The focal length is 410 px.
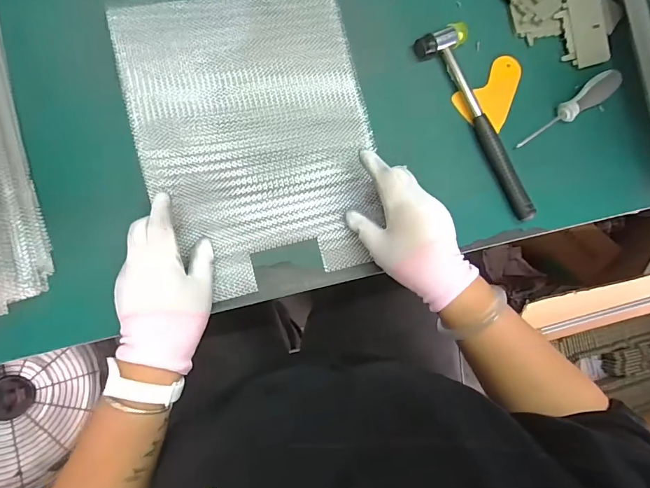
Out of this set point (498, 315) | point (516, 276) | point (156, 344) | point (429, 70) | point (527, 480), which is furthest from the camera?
point (516, 276)

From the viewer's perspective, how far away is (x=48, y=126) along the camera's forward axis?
1.468 ft

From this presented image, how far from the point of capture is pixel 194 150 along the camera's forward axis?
43.9 centimetres

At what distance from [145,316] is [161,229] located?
0.078 m

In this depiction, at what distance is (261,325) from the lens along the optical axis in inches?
28.56

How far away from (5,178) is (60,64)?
0.148m

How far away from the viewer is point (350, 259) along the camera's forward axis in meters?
0.453

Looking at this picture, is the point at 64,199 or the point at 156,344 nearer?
the point at 156,344

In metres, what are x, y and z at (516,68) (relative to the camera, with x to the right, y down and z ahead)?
(0.234, -0.214, 0.500)

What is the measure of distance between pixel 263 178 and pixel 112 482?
314 mm

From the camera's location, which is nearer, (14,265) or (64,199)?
(14,265)

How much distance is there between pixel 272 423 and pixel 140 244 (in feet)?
0.648

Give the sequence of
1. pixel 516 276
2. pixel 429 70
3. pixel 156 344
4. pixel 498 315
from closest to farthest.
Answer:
1. pixel 156 344
2. pixel 498 315
3. pixel 429 70
4. pixel 516 276

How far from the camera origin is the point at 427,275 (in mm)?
402

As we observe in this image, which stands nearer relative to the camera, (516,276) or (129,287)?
(129,287)

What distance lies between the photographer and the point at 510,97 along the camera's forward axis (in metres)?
0.501

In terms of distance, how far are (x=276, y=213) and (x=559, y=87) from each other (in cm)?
39.0

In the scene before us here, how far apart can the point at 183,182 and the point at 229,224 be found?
64 millimetres

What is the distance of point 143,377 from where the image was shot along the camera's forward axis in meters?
0.358

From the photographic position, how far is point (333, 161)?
46.5 centimetres

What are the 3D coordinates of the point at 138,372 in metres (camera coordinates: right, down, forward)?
(-0.161, 0.111, 0.358)

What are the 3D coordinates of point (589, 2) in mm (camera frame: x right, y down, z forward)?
(318, -290, 493)

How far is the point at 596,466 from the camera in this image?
0.792 feet
